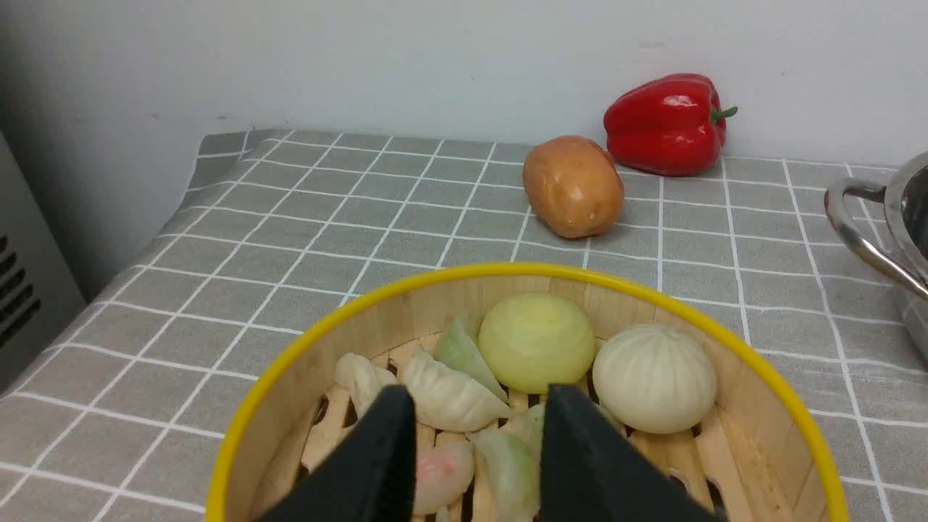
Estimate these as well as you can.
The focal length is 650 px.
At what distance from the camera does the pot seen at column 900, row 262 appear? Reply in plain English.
The pot seen at column 900, row 262 has a depth from the camera of 30.6 cm.
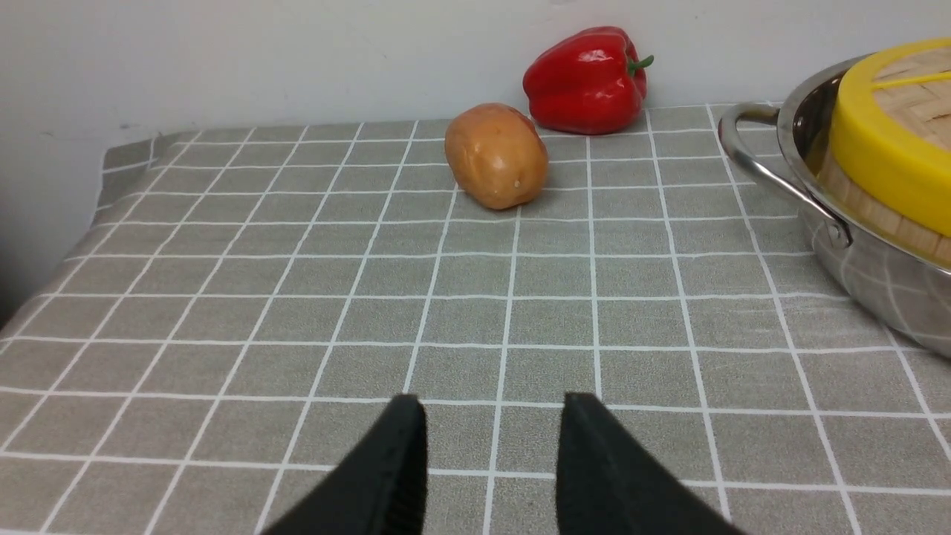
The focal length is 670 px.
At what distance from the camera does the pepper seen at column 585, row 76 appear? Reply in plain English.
The pepper seen at column 585, row 76 has a depth from the camera of 48.1 cm.
